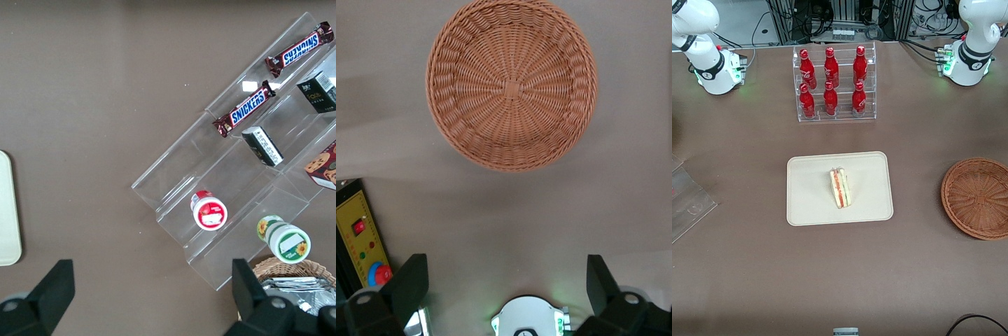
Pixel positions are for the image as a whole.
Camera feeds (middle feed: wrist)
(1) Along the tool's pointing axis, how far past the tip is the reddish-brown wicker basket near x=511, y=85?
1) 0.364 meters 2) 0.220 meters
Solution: 1
